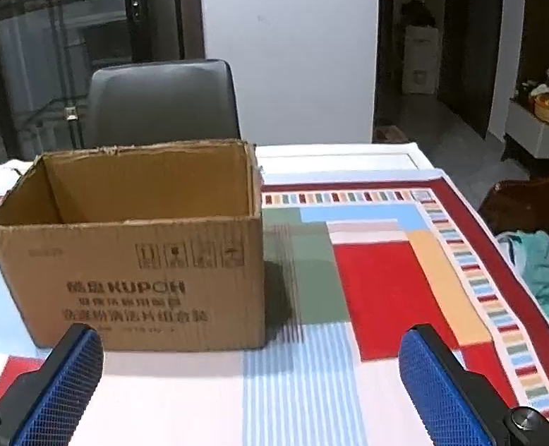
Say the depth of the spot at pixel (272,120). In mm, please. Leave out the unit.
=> 1526
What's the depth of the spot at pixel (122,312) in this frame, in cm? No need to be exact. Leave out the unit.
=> 35
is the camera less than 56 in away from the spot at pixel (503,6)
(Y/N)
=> N
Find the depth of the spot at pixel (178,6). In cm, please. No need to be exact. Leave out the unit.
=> 133
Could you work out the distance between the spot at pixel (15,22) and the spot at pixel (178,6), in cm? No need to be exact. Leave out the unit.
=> 69
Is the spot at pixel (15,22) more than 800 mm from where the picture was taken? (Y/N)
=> Y
